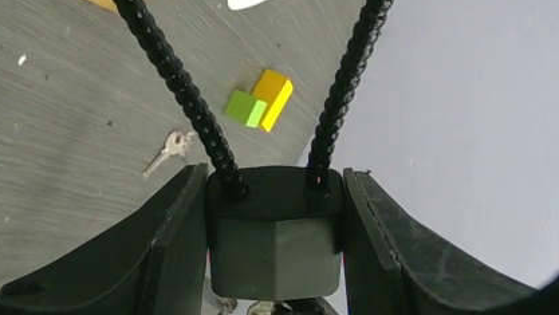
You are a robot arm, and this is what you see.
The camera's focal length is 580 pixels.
If you faced the camera, which of your ears, left or right, would be nearer to the small silver key seen at x=176, y=145?
(A) left
(B) right
B
To slide the small silver key seen at x=176, y=145 toward the centre of the photo, which side of it should I push, left or right?
(A) right
(B) left
B
Trimming the image upward from its lower edge, which of the black lock or the green block seen at x=244, y=106 is the last to be trimmed off?
(A) the black lock
(B) the green block
B
